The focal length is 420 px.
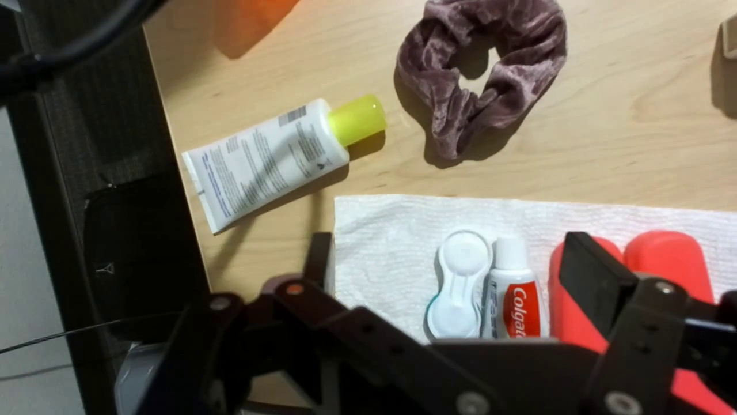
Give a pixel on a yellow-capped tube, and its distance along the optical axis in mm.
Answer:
(270, 163), 240 mm

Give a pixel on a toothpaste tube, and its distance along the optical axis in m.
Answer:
[512,305], 0.232 m

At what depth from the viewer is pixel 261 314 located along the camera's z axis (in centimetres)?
11.3

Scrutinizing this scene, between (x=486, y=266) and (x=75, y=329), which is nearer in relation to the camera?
(x=486, y=266)

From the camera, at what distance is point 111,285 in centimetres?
86.5

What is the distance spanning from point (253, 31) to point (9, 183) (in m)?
1.032

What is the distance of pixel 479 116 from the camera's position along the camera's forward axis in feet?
0.734

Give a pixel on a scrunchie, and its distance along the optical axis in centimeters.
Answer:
(524, 81), 22.1 centimeters

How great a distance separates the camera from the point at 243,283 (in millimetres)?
266

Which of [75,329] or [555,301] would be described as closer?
[555,301]

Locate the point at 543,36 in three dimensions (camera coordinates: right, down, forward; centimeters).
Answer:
(9.2, -9.2, 22.6)

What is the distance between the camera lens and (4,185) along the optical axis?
3.118 ft

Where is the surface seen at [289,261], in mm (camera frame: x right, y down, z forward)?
(-50, 33, 262)

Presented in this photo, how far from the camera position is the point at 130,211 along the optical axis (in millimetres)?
861

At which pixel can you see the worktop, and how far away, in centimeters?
(629, 143), 24.0 centimeters

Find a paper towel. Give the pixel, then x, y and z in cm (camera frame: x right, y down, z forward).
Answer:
(383, 247), at (0.8, 2.3, 25.5)

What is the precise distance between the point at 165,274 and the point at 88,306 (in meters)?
0.395

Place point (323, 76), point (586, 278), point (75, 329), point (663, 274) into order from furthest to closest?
point (75, 329)
point (323, 76)
point (663, 274)
point (586, 278)

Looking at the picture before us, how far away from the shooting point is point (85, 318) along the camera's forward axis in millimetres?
1049

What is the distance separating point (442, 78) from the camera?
0.732 ft

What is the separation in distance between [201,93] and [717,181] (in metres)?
0.306

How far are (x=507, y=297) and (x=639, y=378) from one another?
6.28 inches
